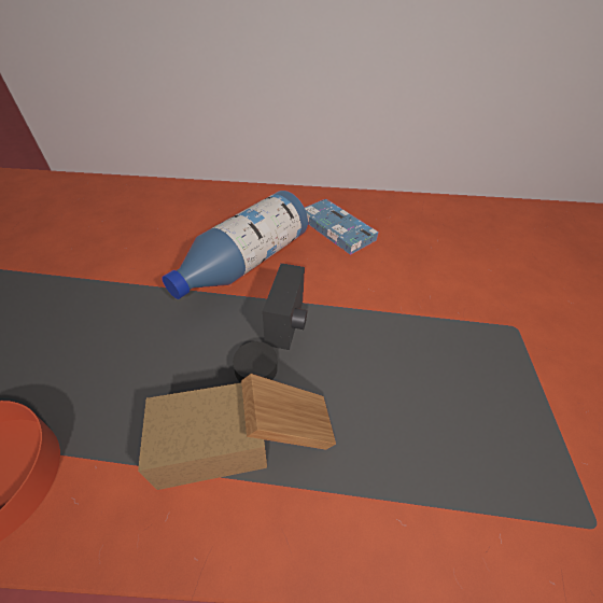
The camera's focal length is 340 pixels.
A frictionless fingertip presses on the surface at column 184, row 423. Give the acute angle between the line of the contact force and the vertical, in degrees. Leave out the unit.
0

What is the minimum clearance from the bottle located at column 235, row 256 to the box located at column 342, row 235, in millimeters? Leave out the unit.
33

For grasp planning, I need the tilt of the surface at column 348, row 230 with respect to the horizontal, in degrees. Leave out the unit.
0

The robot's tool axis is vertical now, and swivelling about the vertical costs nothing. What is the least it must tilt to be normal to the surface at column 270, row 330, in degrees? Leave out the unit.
90

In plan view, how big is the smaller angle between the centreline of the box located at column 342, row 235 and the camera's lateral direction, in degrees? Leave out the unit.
50

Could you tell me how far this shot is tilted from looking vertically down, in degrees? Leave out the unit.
43

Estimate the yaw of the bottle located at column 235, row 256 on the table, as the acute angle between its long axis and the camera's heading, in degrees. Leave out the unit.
37

